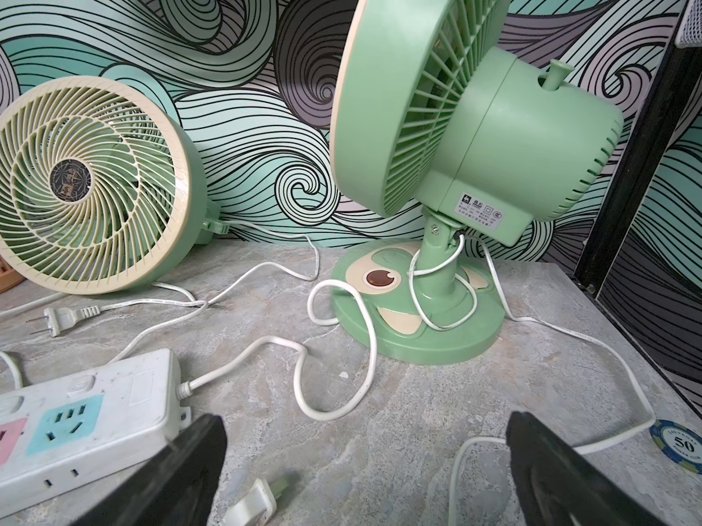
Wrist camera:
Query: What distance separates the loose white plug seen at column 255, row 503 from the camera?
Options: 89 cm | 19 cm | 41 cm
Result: 19 cm
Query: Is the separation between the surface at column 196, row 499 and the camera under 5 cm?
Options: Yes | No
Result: No
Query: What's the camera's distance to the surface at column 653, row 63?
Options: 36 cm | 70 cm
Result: 36 cm
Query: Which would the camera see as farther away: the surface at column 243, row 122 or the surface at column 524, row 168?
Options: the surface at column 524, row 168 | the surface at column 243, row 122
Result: the surface at column 243, row 122
